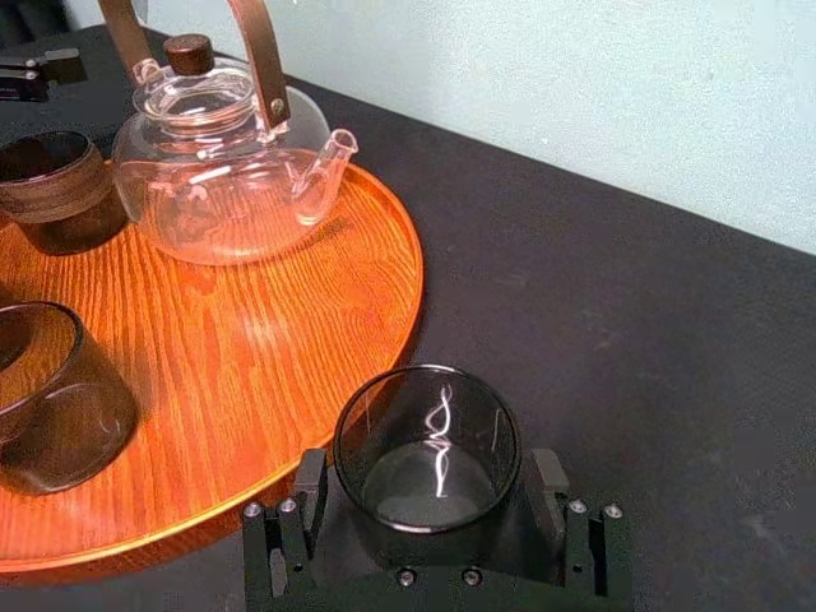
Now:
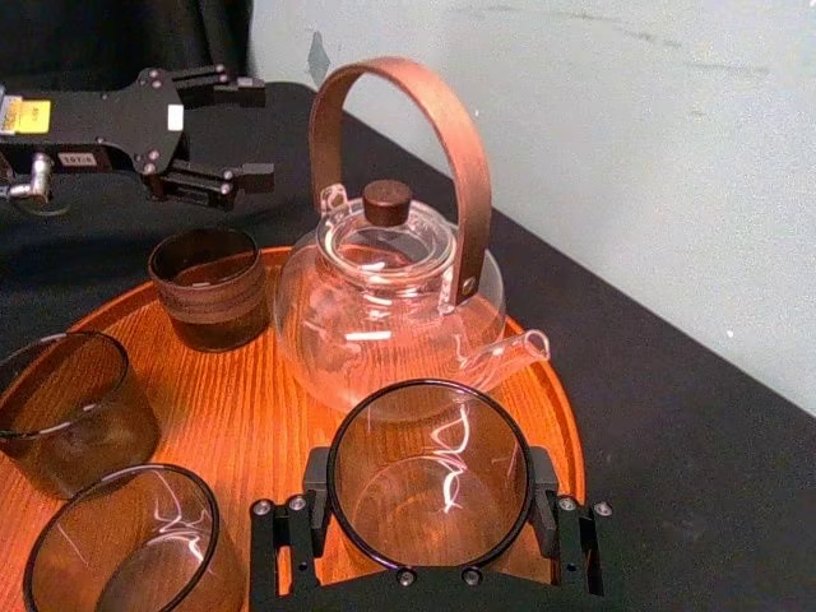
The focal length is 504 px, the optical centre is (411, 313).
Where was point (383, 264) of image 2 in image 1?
[203, 109]
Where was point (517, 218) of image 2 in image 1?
[355, 96]
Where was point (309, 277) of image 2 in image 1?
[142, 144]
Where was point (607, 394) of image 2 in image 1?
[446, 207]
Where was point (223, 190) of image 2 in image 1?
[29, 77]
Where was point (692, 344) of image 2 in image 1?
[516, 158]
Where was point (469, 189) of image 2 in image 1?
[244, 1]
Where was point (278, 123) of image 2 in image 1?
[103, 59]
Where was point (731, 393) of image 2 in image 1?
[548, 184]
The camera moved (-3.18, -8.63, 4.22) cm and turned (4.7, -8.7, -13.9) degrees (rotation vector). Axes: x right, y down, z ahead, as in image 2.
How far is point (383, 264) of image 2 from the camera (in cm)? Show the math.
In image 1: (203, 109)
Lens distortion: small
With the camera's turn undone = (203, 109) rotated by (-4.7, 8.7, 13.9) degrees = (338, 131)
Parallax in y = 131 - 264 = -133 px
Pixels from centre = 131 - 313 = -182 px
Depth = (focal length * move down - pixels from centre * move ahead) / parallax = (504 * (-8.63) - (-182) * 4.22) / (-133) = (-4349.52 - (-768.04)) / (-133) = -3581.48 / (-133) = 26.9 cm
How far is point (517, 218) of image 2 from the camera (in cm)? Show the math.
In image 1: (355, 96)
Lens distortion: small
With the camera's turn undone = (355, 96) rotated by (-4.7, 8.7, 13.9) degrees = (479, 145)
Parallax in y = 145 - 218 = -73 px
Pixels from centre = 145 - 313 = -168 px
Depth = (focal length * move down - pixels from centre * move ahead) / parallax = (504 * (-8.63) - (-168) * 4.22) / (-73) = (-4349.52 - (-708.96)) / (-73) = -3640.56 / (-73) = 49.9 cm
